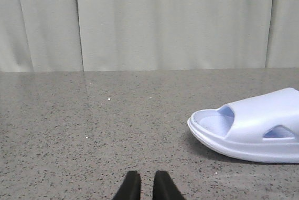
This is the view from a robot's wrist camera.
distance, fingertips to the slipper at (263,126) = 0.190 metres
